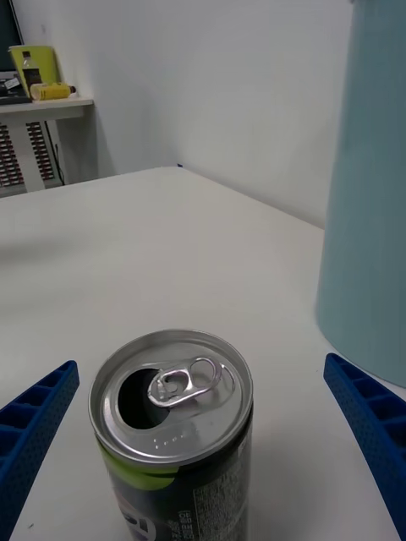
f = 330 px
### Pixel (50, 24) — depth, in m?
That's 1.588 m.

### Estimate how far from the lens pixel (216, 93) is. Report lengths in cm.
It's 57.9 cm away.

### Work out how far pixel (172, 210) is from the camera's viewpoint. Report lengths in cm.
52.6 cm, roughly.

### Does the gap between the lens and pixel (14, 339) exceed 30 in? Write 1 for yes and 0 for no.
0

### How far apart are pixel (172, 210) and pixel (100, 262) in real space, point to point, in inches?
6.8 in or so.

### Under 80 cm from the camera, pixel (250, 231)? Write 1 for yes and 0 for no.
1

